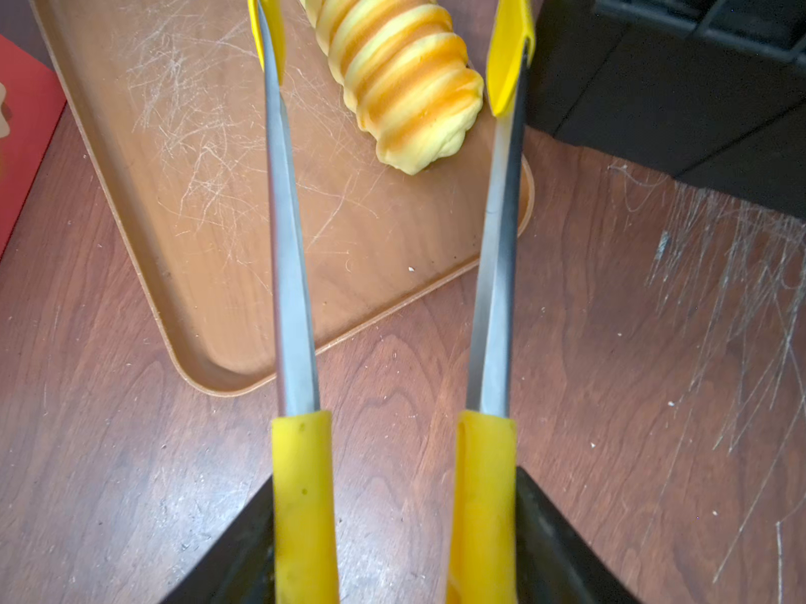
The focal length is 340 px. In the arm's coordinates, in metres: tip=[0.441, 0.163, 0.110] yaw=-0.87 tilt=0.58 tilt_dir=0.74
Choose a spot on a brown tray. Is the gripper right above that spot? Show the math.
Brown tray: at (156, 66)
Going straight down, the gripper lands at: (408, 415)
Offset right in the image ≈ -0.160 m
Offset up in the image ≈ 0.199 m
Image right, in the arm's axes = (cos(yaw), sin(yaw)) = (cos(-0.87), sin(-0.87)) = (0.645, -0.764)
Image up, in the arm's axes = (-sin(yaw), cos(yaw)) = (0.764, 0.645)
Move = offset right × image right + offset up × image up = -0.160 × (0.645, -0.764) + 0.199 × (0.764, 0.645) = (0.049, 0.251) m
Target = tip + move = (0.441, 0.163) + (0.049, 0.251) = (0.490, 0.414) m
Length of the move = √(0.049² + 0.251²) = 0.256 m
Lined up (within 0.02 m)? 0.256 ≥ 0.02, so no
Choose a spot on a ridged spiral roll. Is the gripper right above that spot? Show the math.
Ridged spiral roll: at (392, 45)
Going straight down, the gripper lands at: (408, 415)
Offset right in the image ≈ -0.007 m
Offset up in the image ≈ 0.170 m
Image right, in the arm's axes = (cos(yaw), sin(yaw)) = (cos(-0.87), sin(-0.87)) = (0.645, -0.764)
Image up, in the arm's axes = (-sin(yaw), cos(yaw)) = (0.764, 0.645)
Move = offset right × image right + offset up × image up = -0.007 × (0.645, -0.764) + 0.170 × (0.764, 0.645) = (0.125, 0.115) m
Target = tip + move = (0.441, 0.163) + (0.125, 0.115) = (0.566, 0.278) m
Length of the move = √(0.125² + 0.115²) = 0.170 m
Lined up (within 0.02 m)? 0.170 ≥ 0.02, so no
